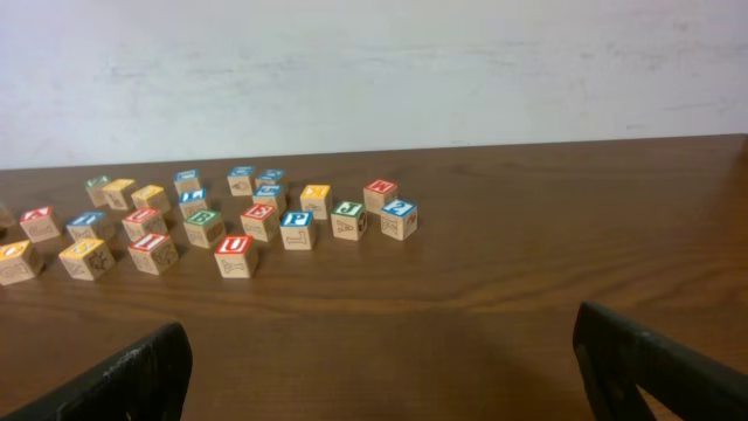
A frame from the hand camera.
Is the block at pixel <87, 257> rightward of where the gripper currently is?
No.
Along the gripper's axis, how far is the block at pixel <87, 257> ahead of the jaws (cm)? Round it.
25 cm.
